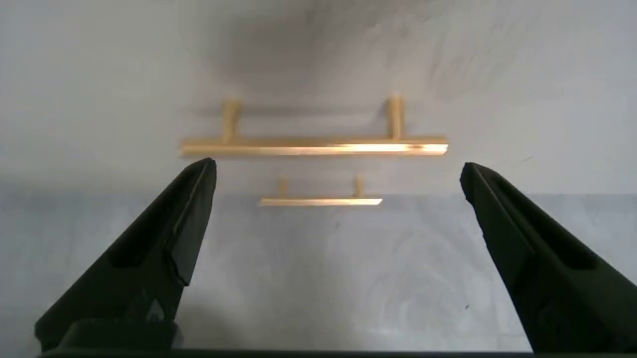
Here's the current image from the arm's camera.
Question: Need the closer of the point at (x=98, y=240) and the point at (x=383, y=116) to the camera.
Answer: The point at (x=383, y=116)

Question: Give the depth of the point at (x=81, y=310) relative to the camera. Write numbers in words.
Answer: Seven centimetres

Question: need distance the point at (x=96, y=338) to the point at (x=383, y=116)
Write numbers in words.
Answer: Twenty-four centimetres

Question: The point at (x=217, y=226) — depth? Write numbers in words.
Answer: Fifty-seven centimetres

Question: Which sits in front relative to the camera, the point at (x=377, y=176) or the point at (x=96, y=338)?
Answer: The point at (x=96, y=338)

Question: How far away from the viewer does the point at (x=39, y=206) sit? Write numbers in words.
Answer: Sixty-two centimetres

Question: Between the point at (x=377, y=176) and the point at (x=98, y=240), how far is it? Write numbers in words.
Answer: Fifty-one centimetres

